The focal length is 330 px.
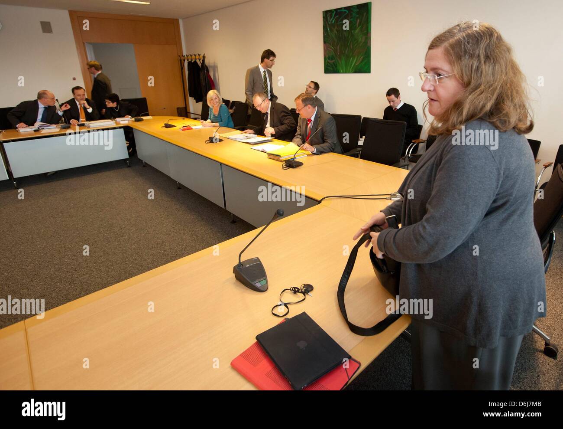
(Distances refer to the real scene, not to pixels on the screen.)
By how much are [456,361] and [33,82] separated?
851 cm

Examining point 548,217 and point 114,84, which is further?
point 114,84

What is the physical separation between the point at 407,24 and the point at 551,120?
2.10 metres

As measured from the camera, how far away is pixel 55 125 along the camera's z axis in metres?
5.28

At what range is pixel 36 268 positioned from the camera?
286cm

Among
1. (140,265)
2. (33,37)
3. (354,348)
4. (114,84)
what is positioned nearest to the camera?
(354,348)

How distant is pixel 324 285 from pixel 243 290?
32 cm

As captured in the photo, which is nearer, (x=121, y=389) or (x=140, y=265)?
(x=121, y=389)

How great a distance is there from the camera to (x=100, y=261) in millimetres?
2939

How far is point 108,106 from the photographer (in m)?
6.14

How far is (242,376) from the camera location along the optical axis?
0.94 m

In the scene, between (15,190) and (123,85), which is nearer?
(15,190)

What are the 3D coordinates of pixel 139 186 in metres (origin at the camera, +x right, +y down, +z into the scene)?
(-2.07, -0.41, 4.87)

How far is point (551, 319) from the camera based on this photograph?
2.13m

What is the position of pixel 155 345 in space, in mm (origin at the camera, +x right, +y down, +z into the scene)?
(-393, 408, 1046)

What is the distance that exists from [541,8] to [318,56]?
10.3 feet

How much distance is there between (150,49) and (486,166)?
30.1ft

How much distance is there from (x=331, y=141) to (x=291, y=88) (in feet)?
11.1

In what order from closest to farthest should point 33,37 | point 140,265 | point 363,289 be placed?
1. point 363,289
2. point 140,265
3. point 33,37

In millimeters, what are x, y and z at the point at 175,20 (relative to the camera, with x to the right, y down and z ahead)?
(-2691, -4920, 8500)

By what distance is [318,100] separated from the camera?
530 cm

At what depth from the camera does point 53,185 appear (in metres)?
4.99

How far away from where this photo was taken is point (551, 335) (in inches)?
78.8
